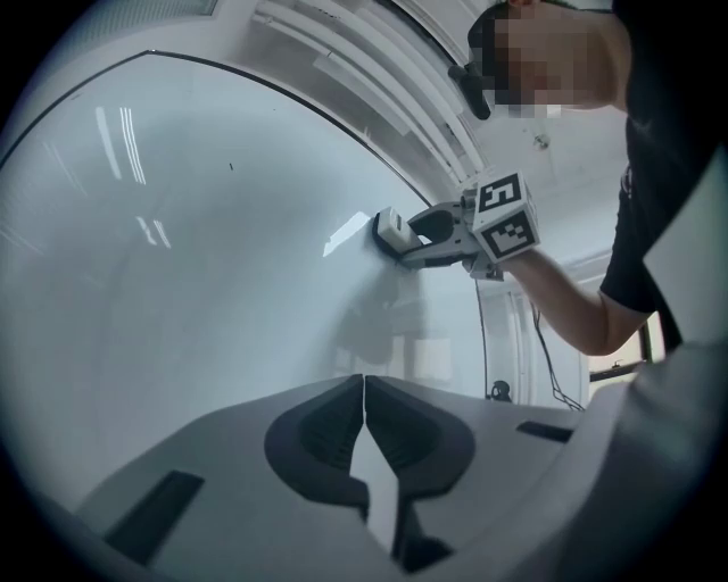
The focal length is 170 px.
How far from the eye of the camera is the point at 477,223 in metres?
0.161

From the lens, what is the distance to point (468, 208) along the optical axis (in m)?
0.197

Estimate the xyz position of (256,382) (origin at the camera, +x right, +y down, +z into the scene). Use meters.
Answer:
(-0.086, 0.073, 0.114)

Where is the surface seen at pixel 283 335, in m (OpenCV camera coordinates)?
(-0.071, 0.040, 0.139)

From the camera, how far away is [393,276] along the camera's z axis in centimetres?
26.4

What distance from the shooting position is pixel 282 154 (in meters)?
0.181

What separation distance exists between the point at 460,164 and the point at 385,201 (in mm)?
1532

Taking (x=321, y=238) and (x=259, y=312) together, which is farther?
(x=321, y=238)

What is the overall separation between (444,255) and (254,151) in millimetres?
278

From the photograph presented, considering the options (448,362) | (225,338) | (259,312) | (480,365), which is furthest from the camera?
(480,365)

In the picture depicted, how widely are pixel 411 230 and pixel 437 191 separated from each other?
196.2cm

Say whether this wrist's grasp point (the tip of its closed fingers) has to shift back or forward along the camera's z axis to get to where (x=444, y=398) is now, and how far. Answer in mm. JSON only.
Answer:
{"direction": "back", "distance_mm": 43}

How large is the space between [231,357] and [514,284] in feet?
7.254

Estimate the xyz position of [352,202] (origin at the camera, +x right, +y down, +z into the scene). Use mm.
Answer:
(-19, -134, 245)

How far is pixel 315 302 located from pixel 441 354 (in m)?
0.275

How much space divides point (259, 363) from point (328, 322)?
0.075 m

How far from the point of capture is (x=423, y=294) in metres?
0.316

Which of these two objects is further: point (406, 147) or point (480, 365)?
point (406, 147)

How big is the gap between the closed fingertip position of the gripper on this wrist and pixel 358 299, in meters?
0.106

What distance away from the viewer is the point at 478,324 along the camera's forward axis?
55.3 cm

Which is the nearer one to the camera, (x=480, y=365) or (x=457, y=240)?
(x=457, y=240)

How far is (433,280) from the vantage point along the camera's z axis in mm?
362

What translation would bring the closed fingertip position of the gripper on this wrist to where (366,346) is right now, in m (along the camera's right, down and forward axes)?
(-0.006, 0.012, 0.087)

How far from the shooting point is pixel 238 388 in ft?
0.339

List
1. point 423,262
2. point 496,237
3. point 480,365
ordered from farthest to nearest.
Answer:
point 480,365
point 423,262
point 496,237

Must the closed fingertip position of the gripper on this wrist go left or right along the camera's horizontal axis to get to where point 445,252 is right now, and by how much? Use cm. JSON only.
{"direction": "right", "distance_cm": 9.9}

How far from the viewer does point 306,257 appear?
0.570ft
